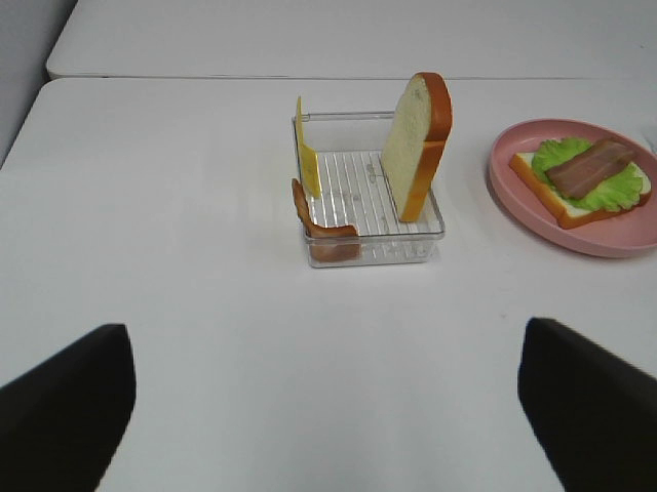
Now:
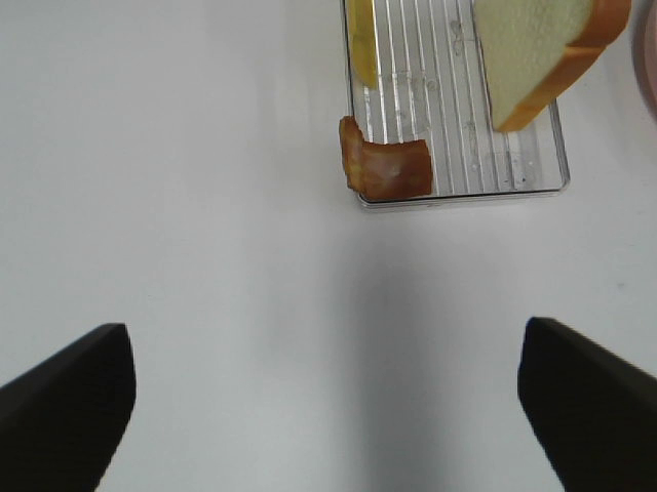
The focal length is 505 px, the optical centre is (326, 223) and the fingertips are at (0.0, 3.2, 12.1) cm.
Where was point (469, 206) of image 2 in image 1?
[386, 265]
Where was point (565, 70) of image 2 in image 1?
[427, 158]
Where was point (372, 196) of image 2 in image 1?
[317, 258]
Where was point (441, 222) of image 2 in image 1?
[367, 275]
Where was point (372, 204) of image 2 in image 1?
[318, 263]
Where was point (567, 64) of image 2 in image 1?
[427, 153]
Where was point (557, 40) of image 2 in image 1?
[419, 141]
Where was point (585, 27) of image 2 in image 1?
[430, 127]
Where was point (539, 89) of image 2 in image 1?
[417, 177]
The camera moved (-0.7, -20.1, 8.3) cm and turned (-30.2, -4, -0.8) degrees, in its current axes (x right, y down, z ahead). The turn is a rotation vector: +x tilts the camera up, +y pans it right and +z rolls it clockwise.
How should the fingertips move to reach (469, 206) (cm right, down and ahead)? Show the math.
In image 1: (386, 265)
Lens distortion: small
Corrected for the turn = (386, 265) rotated by (30.2, 4, 0.8) degrees = (433, -17)
Shift in y = -17 - 206 = -223 px
Pixels from centre = -17 - 223 = -240 px
Depth = (focal length · move down - pixels from centre · move ahead) / shift = (505 · (-20.1) - (-240) · 8.3) / (-223) = (-10150.5 - (-1992)) / (-223) = -8158.5 / (-223) = 36.6 cm
Right of the camera = (x - centre x) · depth / focal length = (469 - 326) · 36.6 / 505 = 10.4 cm
Down from the camera = (y - centre y) · depth / focal length = (206 - 223) · 36.6 / 505 = -1.2 cm
Offset = (right, down, depth) - fingertips = (10.4, -1.2, 36.6) - (0.0, 3.2, 12.1) = (10.4, -4.4, 24.5) cm
Would the fingertips close on that exact spot? no
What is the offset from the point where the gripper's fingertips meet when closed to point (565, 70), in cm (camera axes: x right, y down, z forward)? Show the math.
In image 1: (427, 158)
Lens distortion: small
Corrected for the turn = (427, 158) rotated by (30.2, 4, 0.8) degrees = (499, -168)
Shift in y = -168 - 70 = -238 px
Pixels from centre = -168 - 223 = -391 px
Depth = (focal length · move down - pixels from centre · move ahead) / shift = (505 · (-20.1) - (-391) · 8.3) / (-238) = (-10150.5 - (-3245.3)) / (-238) = -6905.2 / (-238) = 29.0 cm
Right of the camera ≈ 13.5 cm
Down from the camera ≈ -8.7 cm
Offset = (right, down, depth) - fingertips = (13.5, -8.7, 29.0) - (0.0, 3.2, 12.1) = (13.5, -11.9, 16.9) cm
Would the fingertips close on that exact spot? no
